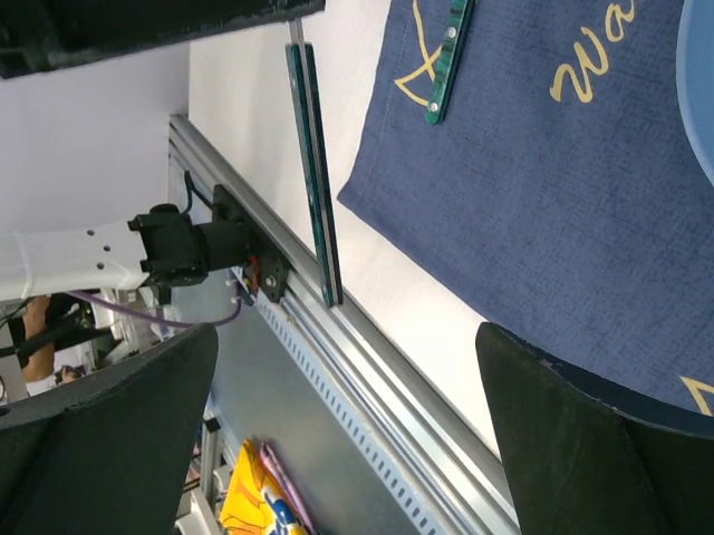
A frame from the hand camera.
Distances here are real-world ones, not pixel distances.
The distance from the spot at x=373, y=410 to the spot at x=77, y=174 is 62 centimeters.
Compared with the spot at x=283, y=127, the spot at x=77, y=174 is farther from the lens by 25 centimeters.
Relative to the camera, the spot at x=639, y=269 sits at a depth of 22 centimeters.
For the spot at x=602, y=467 versus the spot at x=373, y=410, the deeper object is the spot at x=373, y=410.
Measured from the camera, the farther of the spot at x=536, y=89 and the spot at x=26, y=282 is the spot at x=26, y=282.
